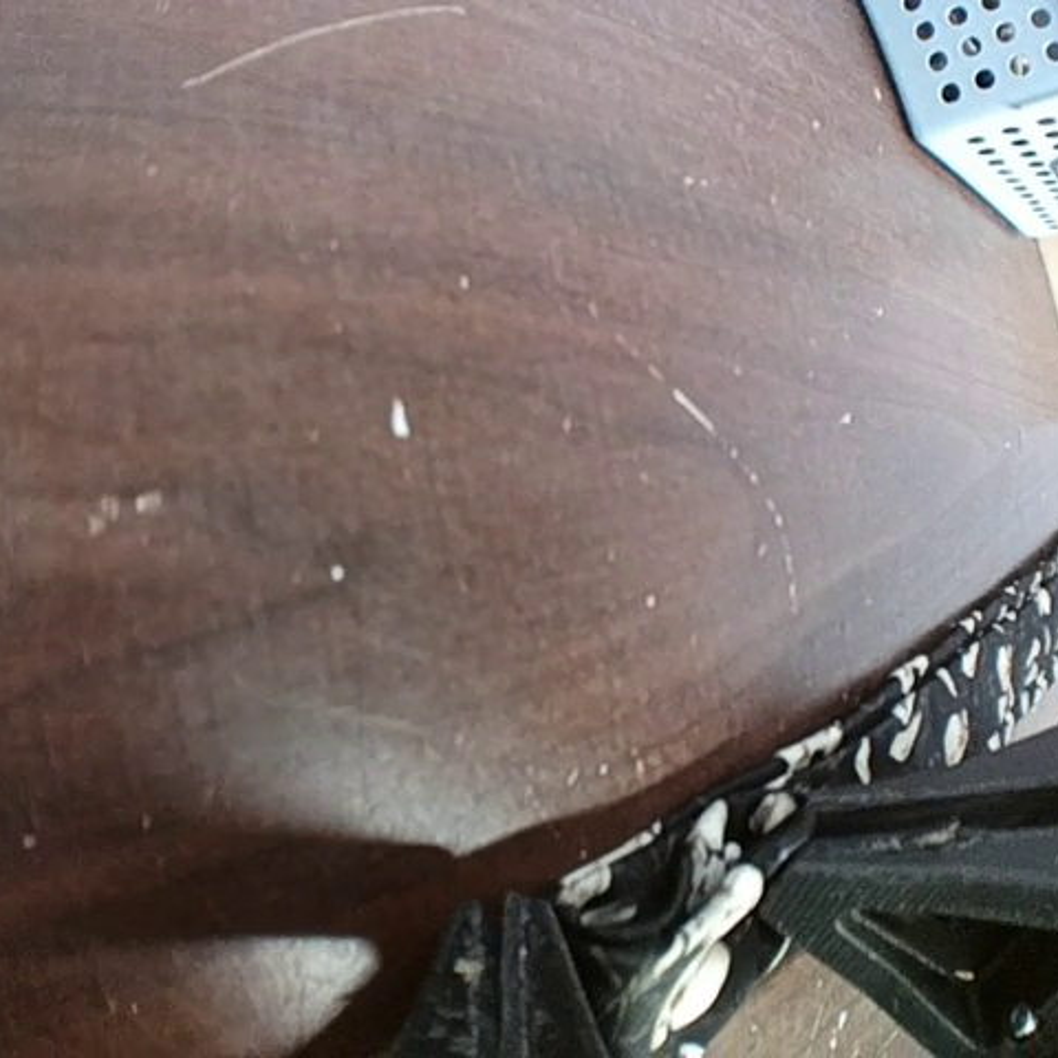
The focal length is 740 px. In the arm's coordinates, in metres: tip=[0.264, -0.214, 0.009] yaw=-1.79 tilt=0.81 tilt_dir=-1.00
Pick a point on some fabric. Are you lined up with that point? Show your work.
Fabric: at (671, 946)
Spot straight below the gripper: (482, 920)
Gap right in the image ≈ 0.016 m
Gap up in the image ≈ -0.002 m
Image right, in the arm's axes = (cos(yaw), sin(yaw)) = (cos(-1.79), sin(-1.79)) = (-0.217, -0.976)
Image up, in the arm's axes = (-sin(yaw), cos(yaw)) = (0.976, -0.217)
Move = gap right * image right + gap up * image up = 0.016 * (-0.217, -0.976) + (-0.002) * (0.976, -0.217) = (-0.005, -0.015) m
Target = tip + move = (0.264, -0.214) + (-0.005, -0.015) = (0.259, -0.229) m
Distance to move = sqrt((-0.005)^2 + (-0.015)^2) = 0.016 m
Lined up (within 0.02 m)? 0.016 < 0.02, so yes
